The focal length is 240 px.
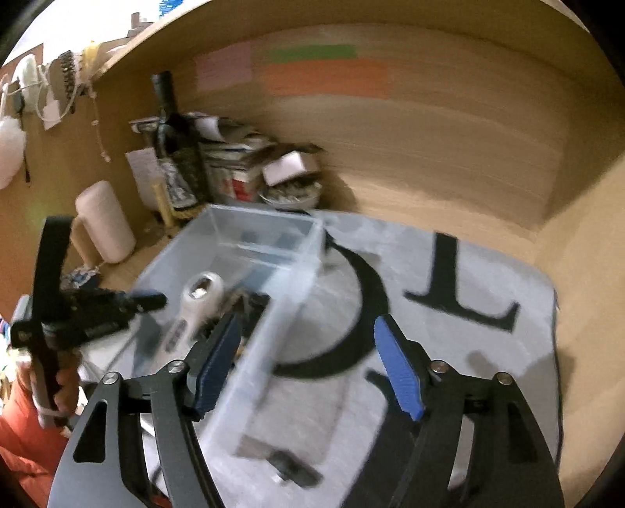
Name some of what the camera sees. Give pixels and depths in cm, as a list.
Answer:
- bin (257,250): 33.0 cm

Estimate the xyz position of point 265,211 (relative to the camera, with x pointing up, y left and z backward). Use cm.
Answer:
(5.8, 5.0, -28.4)

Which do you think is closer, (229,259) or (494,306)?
(494,306)

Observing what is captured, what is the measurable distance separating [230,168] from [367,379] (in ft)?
1.18

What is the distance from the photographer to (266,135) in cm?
41.5

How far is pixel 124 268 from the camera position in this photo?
1.166 ft

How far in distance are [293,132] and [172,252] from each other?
29.6 cm

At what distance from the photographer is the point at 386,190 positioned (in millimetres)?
395

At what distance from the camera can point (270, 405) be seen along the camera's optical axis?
190 millimetres

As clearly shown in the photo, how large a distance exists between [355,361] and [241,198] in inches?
12.47

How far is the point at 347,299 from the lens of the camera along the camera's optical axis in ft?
0.91

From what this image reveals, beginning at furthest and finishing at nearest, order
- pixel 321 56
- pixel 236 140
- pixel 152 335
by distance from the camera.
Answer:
pixel 236 140 > pixel 321 56 > pixel 152 335

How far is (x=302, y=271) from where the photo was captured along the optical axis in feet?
0.79

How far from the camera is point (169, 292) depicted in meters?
0.26

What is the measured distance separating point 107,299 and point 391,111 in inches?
17.81

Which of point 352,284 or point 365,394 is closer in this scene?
point 365,394

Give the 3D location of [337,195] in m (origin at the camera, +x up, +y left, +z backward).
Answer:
(0.121, -0.059, -0.441)

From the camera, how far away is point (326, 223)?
380 millimetres
